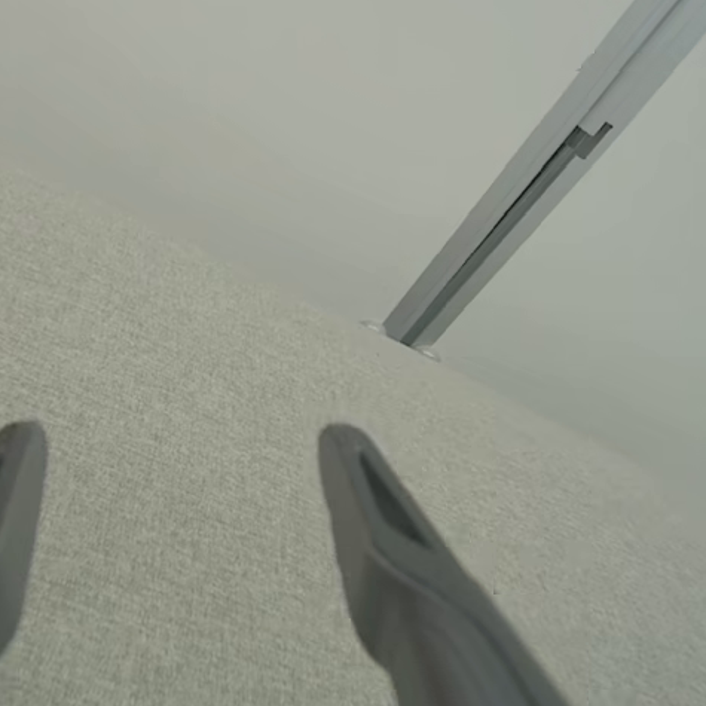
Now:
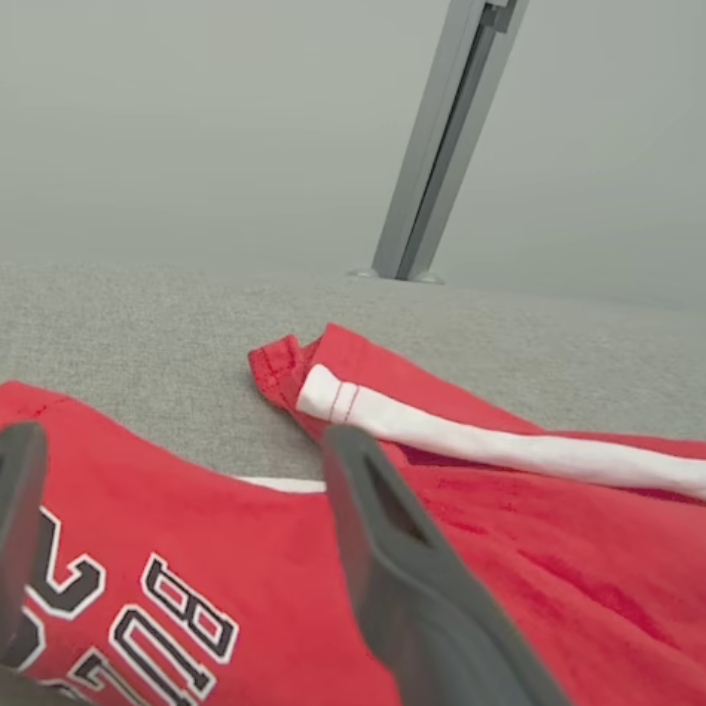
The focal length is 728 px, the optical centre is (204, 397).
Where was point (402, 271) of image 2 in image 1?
[408, 337]
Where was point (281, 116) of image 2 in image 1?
[357, 157]
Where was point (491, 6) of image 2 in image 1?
[579, 131]
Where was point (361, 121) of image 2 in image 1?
[426, 189]
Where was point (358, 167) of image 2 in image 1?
[407, 229]
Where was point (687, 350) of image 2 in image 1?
[651, 508]
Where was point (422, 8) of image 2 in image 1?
[520, 109]
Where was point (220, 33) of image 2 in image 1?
[332, 60]
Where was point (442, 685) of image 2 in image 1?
on the gripper
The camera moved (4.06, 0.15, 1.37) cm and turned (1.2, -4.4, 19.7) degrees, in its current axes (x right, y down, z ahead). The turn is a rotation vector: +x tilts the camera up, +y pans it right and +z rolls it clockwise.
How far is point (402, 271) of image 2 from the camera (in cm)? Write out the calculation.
Match in image 1: (408, 337)
Lens distortion: small
Without the rotation = (408, 337) rotated by (-1.2, 4.4, -19.7) degrees = (437, 275)
Parallax in x = 437 - 402 = 35 px
Pixels from centre = 437 - 204 = 233 px
Depth = (focal length * move right - pixels from centre * move ahead) / parallax = (728 * 4.06 - 233 * 1.37) / 35 = (2955.68 - 319.21) / 35 = 2636.47 / 35 = 75.3 cm
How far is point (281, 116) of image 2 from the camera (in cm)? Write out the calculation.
Match in image 1: (357, 157)
Lens distortion: small
Without the rotation = (357, 157) rotated by (-1.2, 4.4, -19.7) degrees = (325, 123)
Parallax in x = 325 - 281 = 44 px
Pixels from centre = 325 - 204 = 121 px
Depth = (focal length * move right - pixels from centre * move ahead) / parallax = (728 * 4.06 - 121 * 1.37) / 44 = (2955.68 - 165.77) / 44 = 2789.91 / 44 = 63.4 cm
